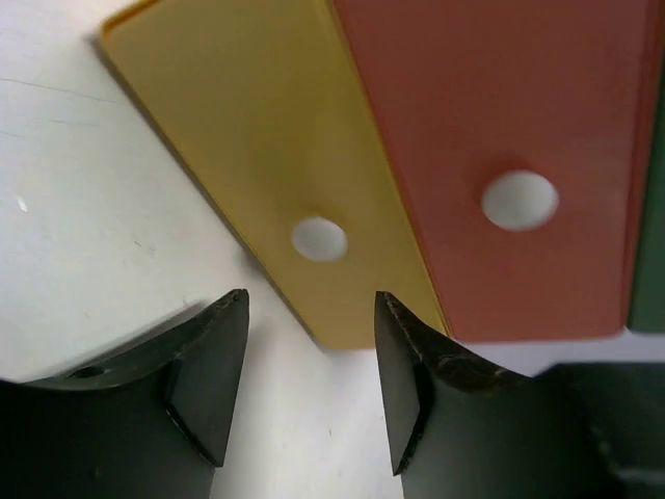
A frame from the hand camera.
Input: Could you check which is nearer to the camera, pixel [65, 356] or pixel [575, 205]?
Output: pixel [65, 356]
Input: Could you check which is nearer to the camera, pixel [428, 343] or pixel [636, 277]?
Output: pixel [428, 343]
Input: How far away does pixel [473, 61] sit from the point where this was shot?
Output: ~10.9 cm
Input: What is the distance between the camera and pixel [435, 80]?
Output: ~11.3 cm
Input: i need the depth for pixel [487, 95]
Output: ~11.4 cm
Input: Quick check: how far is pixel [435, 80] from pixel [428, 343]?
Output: ~7.2 cm
